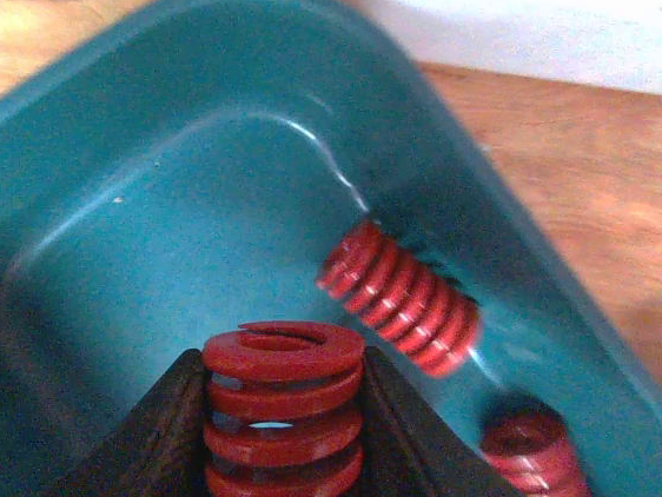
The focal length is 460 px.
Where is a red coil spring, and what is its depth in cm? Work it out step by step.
Position in the image: (291, 373)
Edges: (211, 409), (357, 409)
Span in pixels = 357 - 211 = 146 px
Physical span ~ 2.6 cm
Depth = focal length * physical span / span in pixels = 460 * 2.6 / 146 = 8.2 cm
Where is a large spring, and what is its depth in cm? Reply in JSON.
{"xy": [527, 446], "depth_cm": 15.2}
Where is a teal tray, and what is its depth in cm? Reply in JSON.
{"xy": [156, 196], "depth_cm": 16.6}
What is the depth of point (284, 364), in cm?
7.6
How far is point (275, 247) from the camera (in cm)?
17.0
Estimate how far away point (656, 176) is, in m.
0.189
